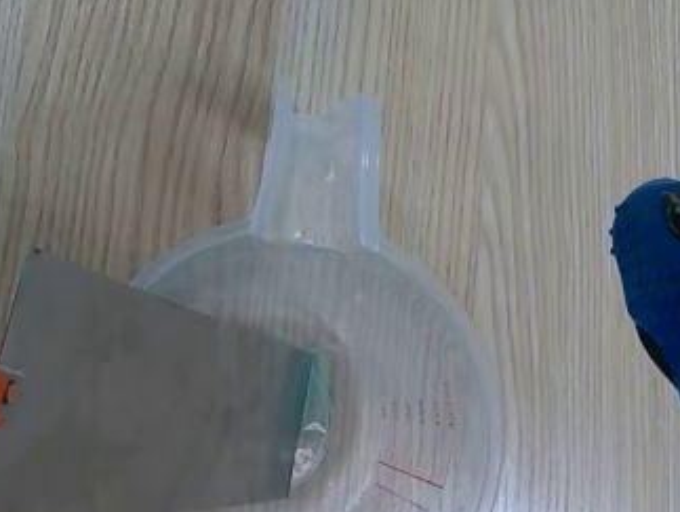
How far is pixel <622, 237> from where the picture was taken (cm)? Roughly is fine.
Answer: 11 cm.
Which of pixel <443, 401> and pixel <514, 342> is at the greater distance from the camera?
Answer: Pixel <514, 342>.
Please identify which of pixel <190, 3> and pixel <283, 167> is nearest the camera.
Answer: Pixel <283, 167>.
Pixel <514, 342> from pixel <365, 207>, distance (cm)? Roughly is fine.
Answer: 11 cm.
